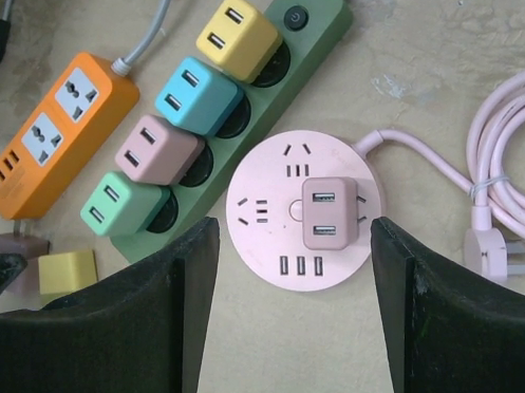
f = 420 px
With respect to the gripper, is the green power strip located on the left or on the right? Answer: Right
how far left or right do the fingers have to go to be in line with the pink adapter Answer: Right: 1.7 centimetres
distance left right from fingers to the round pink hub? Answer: Left: 2.9 centimetres
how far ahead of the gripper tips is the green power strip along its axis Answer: Around 18.0 centimetres
